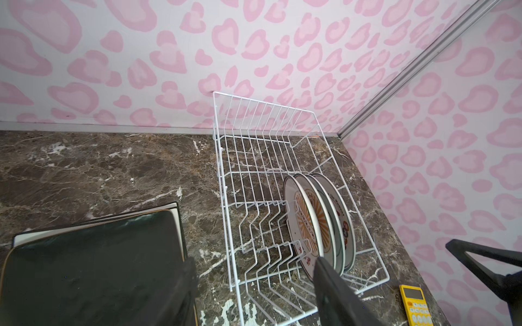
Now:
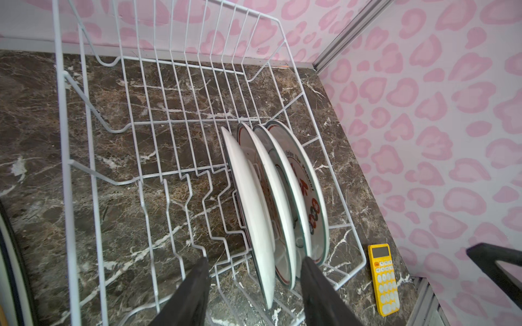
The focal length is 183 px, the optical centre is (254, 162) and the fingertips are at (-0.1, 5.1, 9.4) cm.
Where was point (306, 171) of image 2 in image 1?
[339, 205]
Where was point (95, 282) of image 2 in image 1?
[210, 262]
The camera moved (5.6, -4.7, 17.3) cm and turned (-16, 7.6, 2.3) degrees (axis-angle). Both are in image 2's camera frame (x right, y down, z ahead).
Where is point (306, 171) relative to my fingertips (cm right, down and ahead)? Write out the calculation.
In image 1: (339, 205)
Lens distortion: small, but non-square pixels can throw off triangulation
Estimated depth ≈ 18.6 cm
Right of the camera = (x - centre x) × depth / focal length = (306 - 254) × 18.6 / 183 = 5.3 cm
Down from the camera = (y - centre y) × depth / focal length = (171 - 162) × 18.6 / 183 = 0.9 cm
Offset = (right, down, depth) - fingertips = (5.3, 0.9, 18.6) - (-0.1, 5.1, 9.4) = (5.4, -4.2, 9.2) cm
Between the fingers? no
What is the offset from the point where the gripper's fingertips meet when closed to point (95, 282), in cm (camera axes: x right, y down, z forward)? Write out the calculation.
In image 1: (210, 262)
Lens distortion: small
Corrected for the turn = (210, 262) rotated by (16, -7.6, -2.3) degrees = (192, 207)
Parallax in x = 192 - 95 = 97 px
Pixels from centre = 192 - 254 = -62 px
Depth = (focal length × move right - pixels from centre × move ahead) / parallax = (183 × 5.6 - (-62) × 17.3) / 97 = (1024.8 - (-1072.6)) / 97 = 2097.4 / 97 = 21.6 cm
Right of the camera ≈ -18.8 cm
Down from the camera ≈ 13.3 cm
Offset = (right, down, depth) - fingertips = (-18.8, 13.3, 21.6) - (-0.1, 5.1, 9.4) = (-18.7, 8.2, 12.2) cm
Between the fingers? no
